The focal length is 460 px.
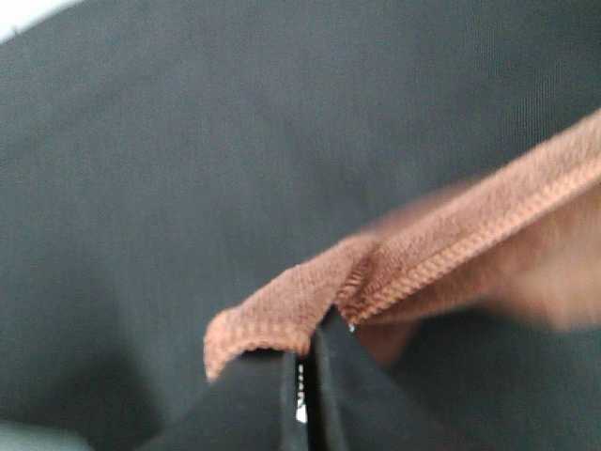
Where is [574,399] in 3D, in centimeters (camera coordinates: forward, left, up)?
(23.8, -14.0, -9.9)

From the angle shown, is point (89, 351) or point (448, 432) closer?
point (448, 432)

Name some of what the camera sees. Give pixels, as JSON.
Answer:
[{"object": "stitched hem", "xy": [394, 264]}]

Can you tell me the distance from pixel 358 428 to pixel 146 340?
0.307 meters

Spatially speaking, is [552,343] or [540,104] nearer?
[552,343]

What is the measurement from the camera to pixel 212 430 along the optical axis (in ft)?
0.207

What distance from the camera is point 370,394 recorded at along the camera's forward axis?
73mm

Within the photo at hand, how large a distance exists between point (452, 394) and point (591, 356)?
74 mm

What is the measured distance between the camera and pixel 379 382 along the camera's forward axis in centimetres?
7.7

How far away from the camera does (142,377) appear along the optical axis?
325 mm

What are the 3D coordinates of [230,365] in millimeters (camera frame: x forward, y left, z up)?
(84, 12, -29)

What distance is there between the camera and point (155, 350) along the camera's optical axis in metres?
0.332

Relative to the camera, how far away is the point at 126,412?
1.038 ft

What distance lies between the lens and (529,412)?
242 mm

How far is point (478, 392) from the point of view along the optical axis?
254 mm

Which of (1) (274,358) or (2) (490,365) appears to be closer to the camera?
(1) (274,358)

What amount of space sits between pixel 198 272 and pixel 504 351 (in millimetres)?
213

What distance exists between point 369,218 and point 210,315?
132mm
